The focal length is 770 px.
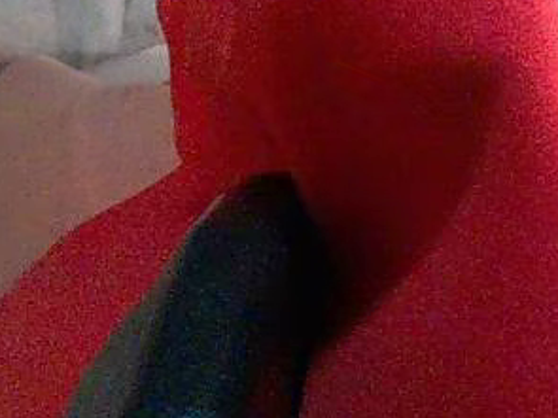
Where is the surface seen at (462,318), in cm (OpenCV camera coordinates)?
(1.5, 0.9, 6.2)

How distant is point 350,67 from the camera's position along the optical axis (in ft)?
0.24

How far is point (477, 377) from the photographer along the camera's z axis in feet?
0.20

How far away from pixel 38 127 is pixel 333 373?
0.49 meters

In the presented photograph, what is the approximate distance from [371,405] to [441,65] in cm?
3.1

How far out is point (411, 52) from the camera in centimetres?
6.9

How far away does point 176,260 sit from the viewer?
75mm

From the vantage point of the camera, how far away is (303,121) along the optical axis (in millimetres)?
81

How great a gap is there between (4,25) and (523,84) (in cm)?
69.8

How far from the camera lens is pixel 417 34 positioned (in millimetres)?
68

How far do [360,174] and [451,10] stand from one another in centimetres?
2.0

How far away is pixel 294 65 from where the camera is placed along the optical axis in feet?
0.26

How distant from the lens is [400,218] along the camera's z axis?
7.6cm

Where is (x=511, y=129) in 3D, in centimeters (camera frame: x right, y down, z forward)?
(2.0, -0.7, 6.3)

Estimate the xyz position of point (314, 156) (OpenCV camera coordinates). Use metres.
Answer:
(0.004, -0.006, 0.082)

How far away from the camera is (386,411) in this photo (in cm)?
6.6

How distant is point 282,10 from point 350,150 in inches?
0.62
